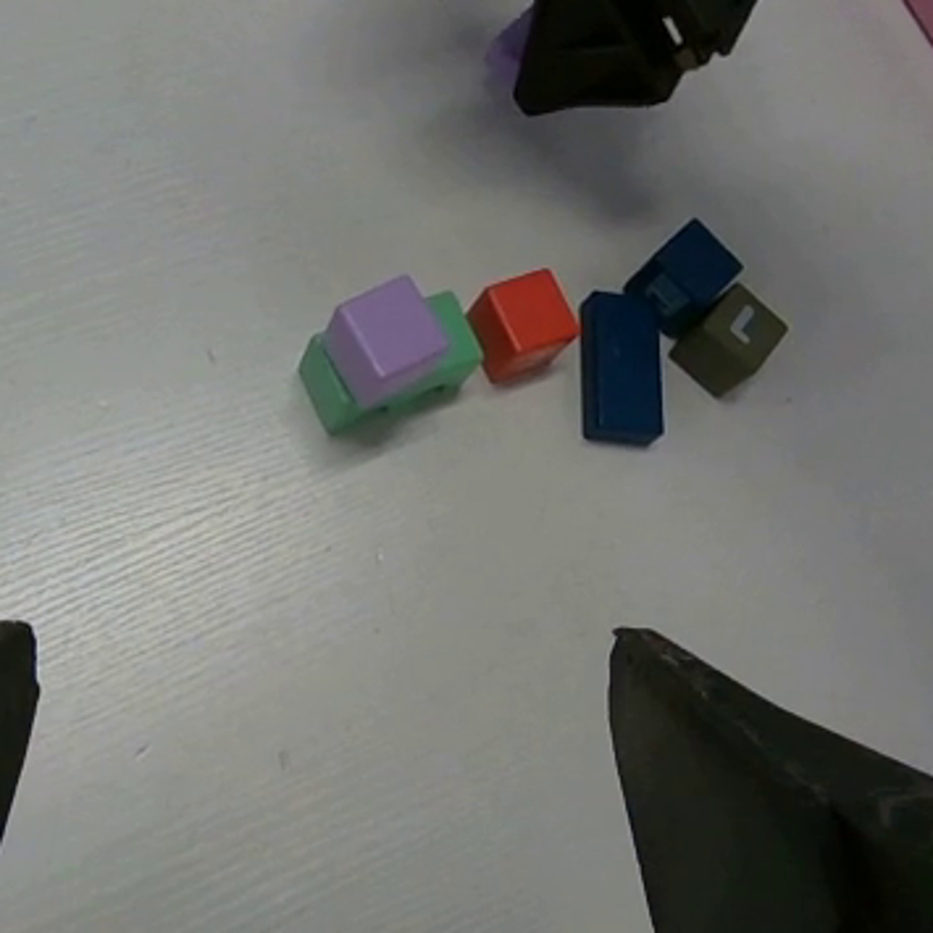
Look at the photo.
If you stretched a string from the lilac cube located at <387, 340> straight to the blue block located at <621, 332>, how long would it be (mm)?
approximately 124 mm
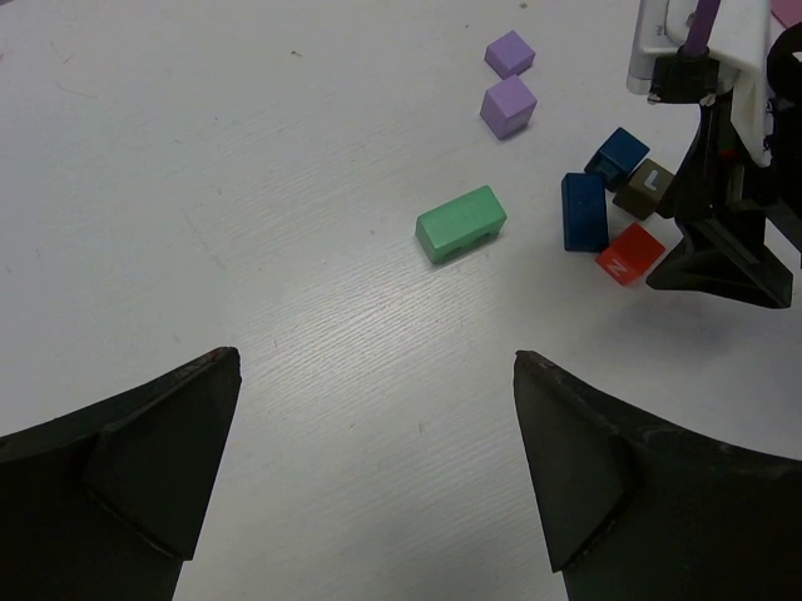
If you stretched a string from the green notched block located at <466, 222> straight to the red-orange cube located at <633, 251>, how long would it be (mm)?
approximately 121 mm
